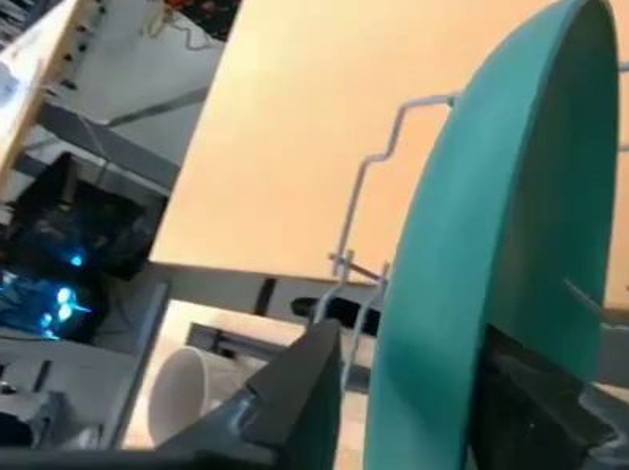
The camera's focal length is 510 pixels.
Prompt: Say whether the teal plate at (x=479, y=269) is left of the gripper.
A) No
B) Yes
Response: A) No

